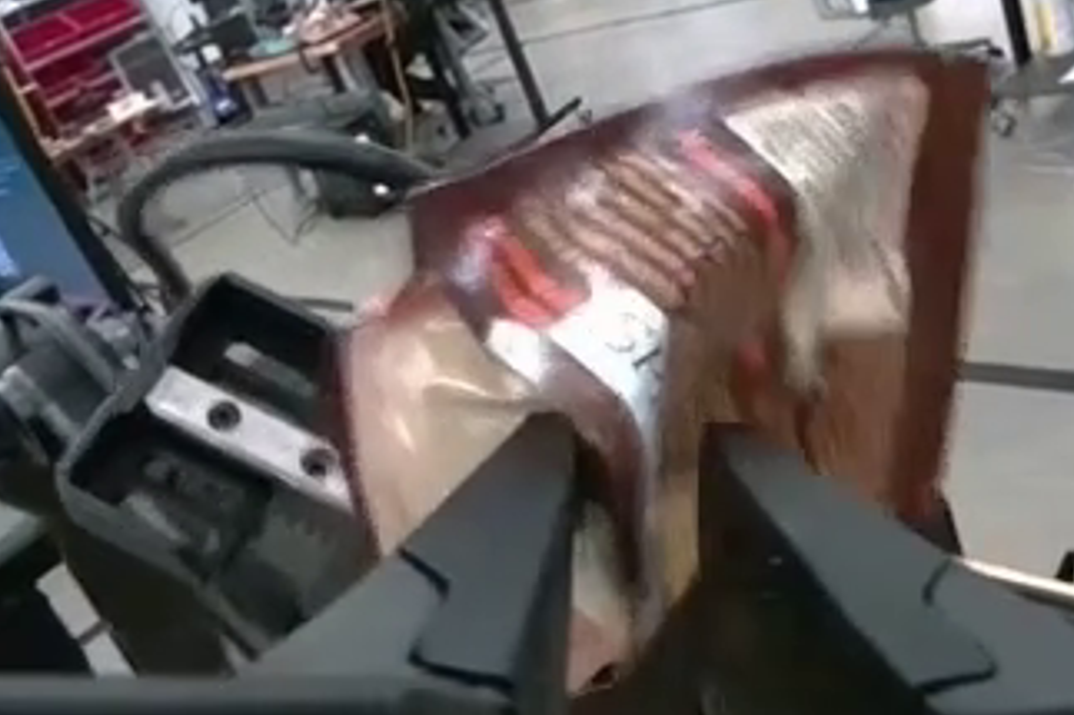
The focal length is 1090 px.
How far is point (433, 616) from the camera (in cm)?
6.5
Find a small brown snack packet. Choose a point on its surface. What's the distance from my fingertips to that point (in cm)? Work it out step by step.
Where the fingertips would meet: pixel (645, 465), depth: about 10.9 cm
Small brown snack packet: pixel (689, 274), depth: about 9.7 cm
Ahead = object depth - fingertip depth = 9.7 - 10.9 = -1.2 cm
Right of the fingertips: about 0.3 cm
Down from the fingertips: about -1.9 cm
Total distance = sqrt(ahead^2 + right^2 + down^2) = sqrt((-1.2)^2 + 0.3^2 + (-1.9)^2) = 2.3 cm
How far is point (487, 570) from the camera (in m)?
0.071
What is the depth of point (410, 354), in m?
0.106
